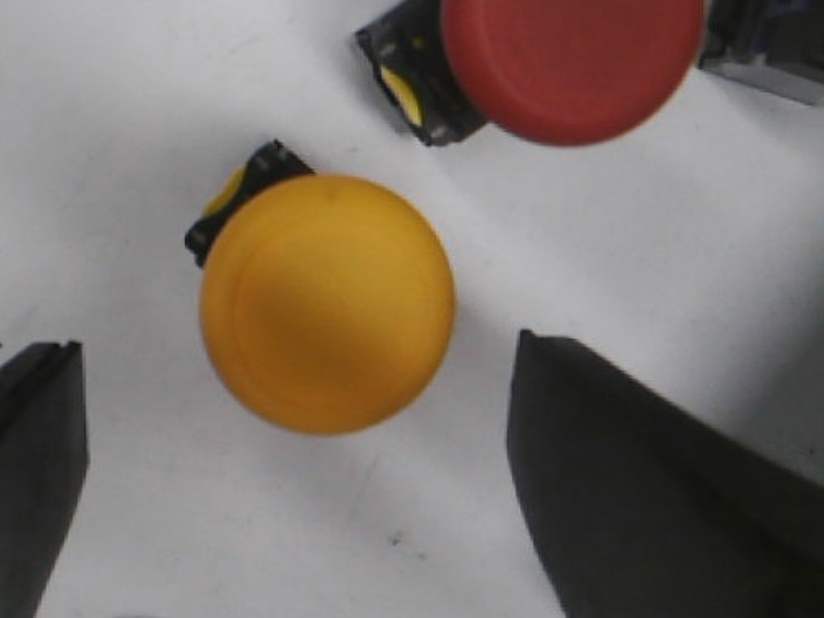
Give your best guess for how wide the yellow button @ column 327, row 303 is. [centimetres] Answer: Approximately 3.8 cm.
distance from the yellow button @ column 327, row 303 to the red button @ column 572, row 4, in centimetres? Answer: Approximately 5.6 cm.
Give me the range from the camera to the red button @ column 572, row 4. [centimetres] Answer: Approximately 11.8 cm.
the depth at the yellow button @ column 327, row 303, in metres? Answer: Approximately 0.118 m.
